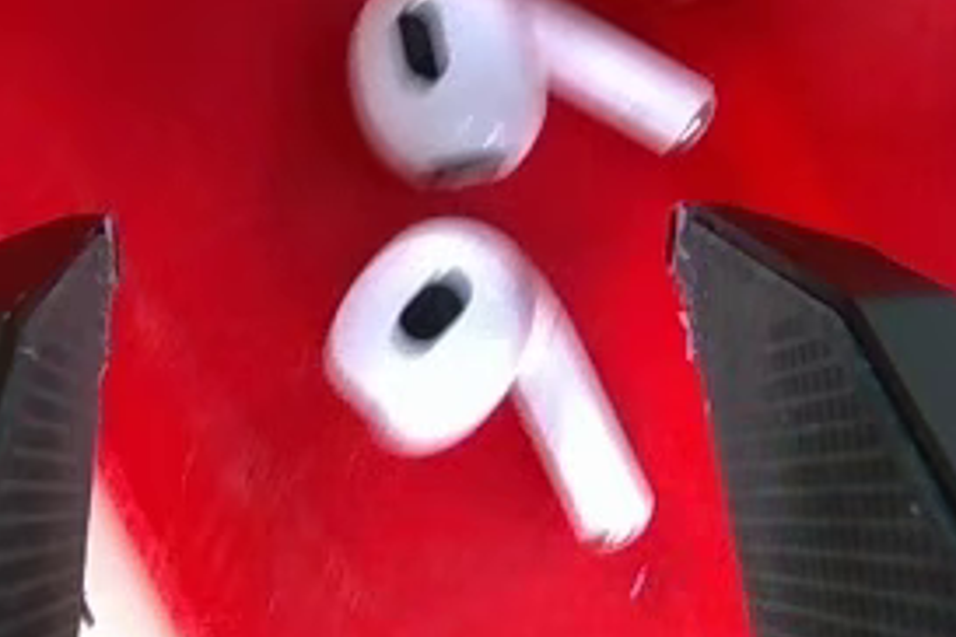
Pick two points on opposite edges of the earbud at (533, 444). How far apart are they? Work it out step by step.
Actual size ≈ 3.4 cm
Opposite edges: (376, 259), (618, 545)
Size in pixels = √((618 - 376)² + (545 - 259)²) = 375 px
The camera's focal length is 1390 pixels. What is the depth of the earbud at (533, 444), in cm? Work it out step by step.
Distance = focal length · actual size / size in pixels = 1390 · 3.4 / 375 = 12.6 cm
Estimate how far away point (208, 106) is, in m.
0.129
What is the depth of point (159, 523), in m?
0.122
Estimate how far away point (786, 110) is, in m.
0.136
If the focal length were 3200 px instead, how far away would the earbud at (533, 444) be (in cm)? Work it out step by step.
Distance = focal length · actual size / size in pixels = 3200 · 3.4 / 375 = 29.0 cm
